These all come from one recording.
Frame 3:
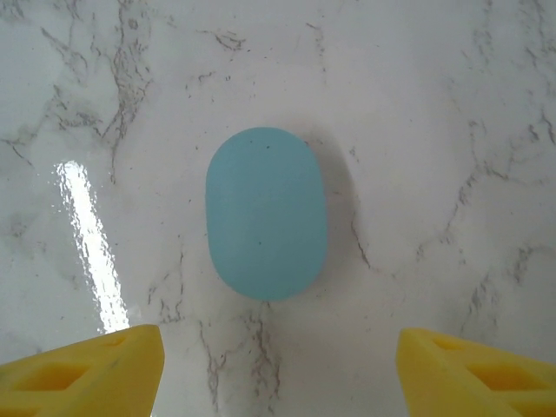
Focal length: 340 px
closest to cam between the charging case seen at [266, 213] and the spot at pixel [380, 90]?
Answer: charging case seen at [266, 213]
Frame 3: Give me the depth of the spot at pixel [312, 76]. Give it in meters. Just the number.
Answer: 0.144
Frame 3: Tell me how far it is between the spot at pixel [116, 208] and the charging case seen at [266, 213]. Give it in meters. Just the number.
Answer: 0.069
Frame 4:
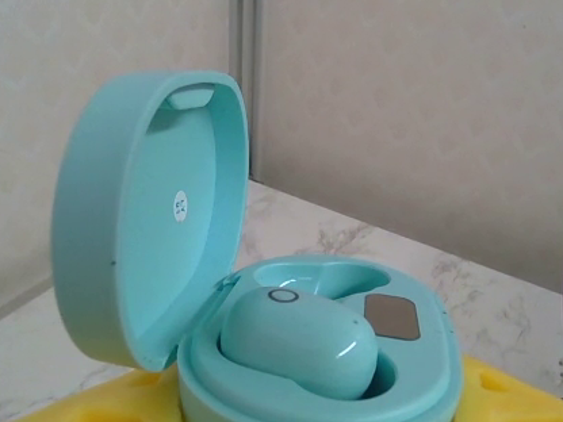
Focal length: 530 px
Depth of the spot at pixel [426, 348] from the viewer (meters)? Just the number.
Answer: 0.075
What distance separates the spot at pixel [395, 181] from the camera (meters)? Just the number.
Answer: 0.762
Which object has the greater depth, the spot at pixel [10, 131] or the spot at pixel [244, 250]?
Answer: spot at pixel [244, 250]
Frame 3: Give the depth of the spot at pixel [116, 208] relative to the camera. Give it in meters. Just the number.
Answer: 0.139
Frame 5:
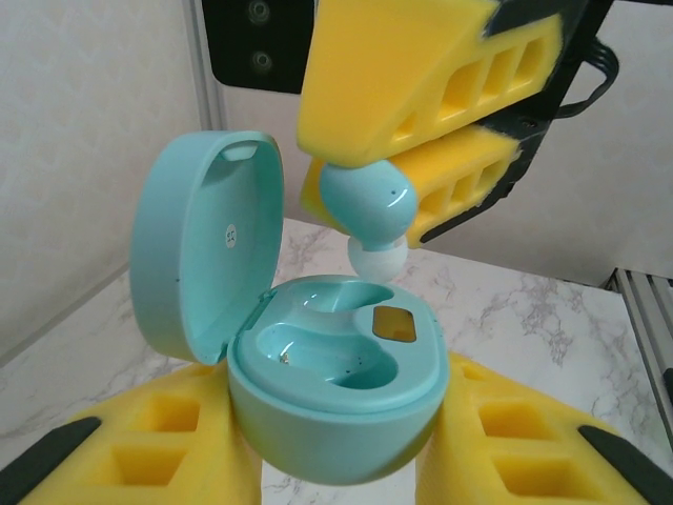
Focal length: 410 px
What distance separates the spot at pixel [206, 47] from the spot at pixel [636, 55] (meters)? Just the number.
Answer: 0.623
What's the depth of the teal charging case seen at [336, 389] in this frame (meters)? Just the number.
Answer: 0.059
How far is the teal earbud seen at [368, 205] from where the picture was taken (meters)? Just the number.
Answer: 0.074
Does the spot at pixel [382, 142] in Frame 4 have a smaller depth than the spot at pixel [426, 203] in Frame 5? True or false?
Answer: False.
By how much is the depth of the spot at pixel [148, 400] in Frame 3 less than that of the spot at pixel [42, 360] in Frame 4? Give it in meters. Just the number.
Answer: 0.414
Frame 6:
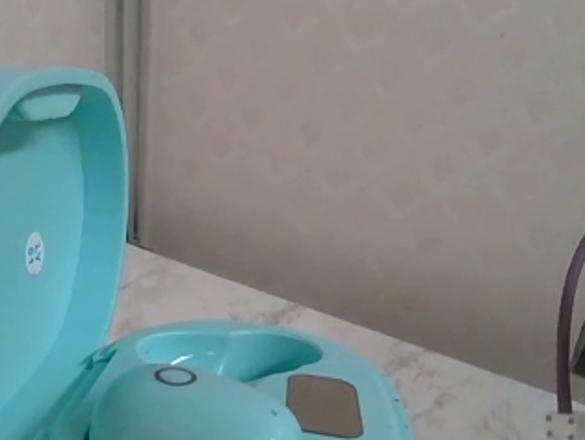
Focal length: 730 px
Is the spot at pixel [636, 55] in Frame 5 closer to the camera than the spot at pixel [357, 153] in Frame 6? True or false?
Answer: True.
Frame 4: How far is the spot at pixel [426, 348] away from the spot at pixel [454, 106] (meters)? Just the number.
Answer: 0.647
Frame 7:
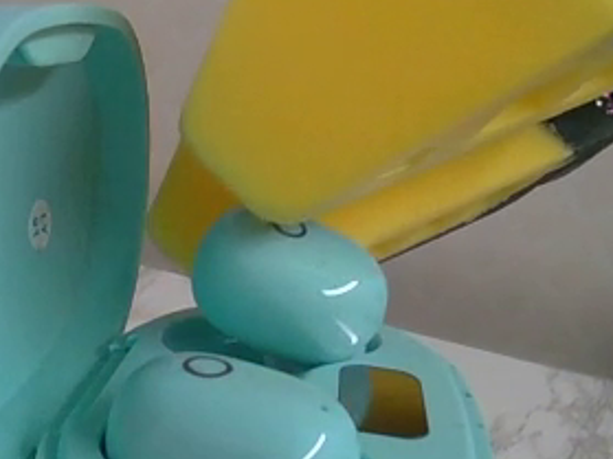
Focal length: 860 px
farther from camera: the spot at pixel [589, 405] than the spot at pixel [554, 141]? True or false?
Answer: True.
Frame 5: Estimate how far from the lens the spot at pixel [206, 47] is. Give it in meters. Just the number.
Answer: 0.679
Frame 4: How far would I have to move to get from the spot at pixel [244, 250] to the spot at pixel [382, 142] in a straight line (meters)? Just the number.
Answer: 0.253
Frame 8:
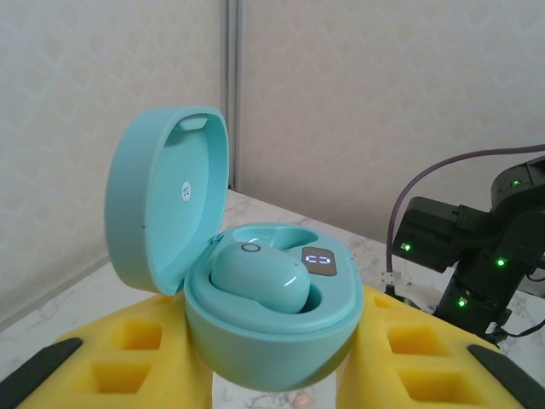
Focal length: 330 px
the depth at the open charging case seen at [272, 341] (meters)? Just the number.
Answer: 0.056
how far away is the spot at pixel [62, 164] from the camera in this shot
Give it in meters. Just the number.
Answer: 0.477
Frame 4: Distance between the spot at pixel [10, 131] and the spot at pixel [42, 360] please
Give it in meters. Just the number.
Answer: 0.217
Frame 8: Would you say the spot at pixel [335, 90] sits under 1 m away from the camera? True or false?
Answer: True.
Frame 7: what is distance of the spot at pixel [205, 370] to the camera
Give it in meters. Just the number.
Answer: 0.073
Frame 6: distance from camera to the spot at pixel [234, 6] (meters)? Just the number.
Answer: 0.729
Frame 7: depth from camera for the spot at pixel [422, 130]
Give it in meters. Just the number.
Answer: 0.072
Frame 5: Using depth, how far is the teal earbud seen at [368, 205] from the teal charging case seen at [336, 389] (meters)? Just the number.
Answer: 0.032
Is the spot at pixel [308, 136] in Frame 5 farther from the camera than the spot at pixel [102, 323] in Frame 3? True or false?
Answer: False.
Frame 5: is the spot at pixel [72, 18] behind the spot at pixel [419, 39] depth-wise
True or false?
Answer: True.
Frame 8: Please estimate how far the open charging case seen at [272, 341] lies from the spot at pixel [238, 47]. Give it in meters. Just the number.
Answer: 0.747
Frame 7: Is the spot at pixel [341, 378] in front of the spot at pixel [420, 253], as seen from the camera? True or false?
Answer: True.
